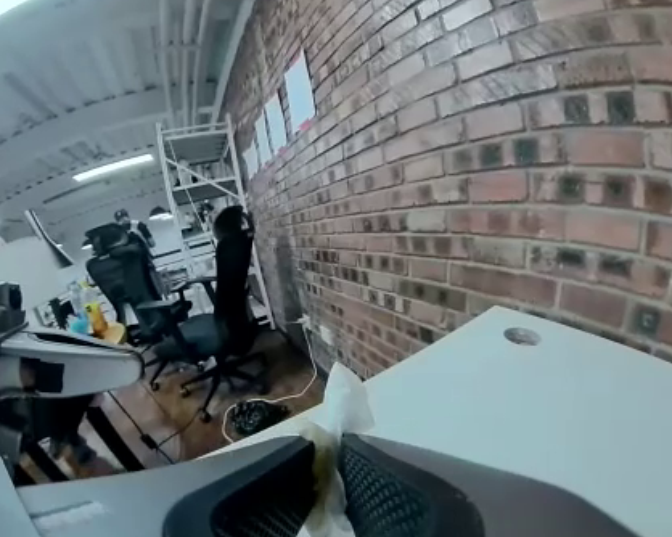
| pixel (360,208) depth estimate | 77.0cm |
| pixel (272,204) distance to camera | 151.1cm |
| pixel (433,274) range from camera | 57.8cm |
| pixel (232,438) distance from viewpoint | 99.2cm |
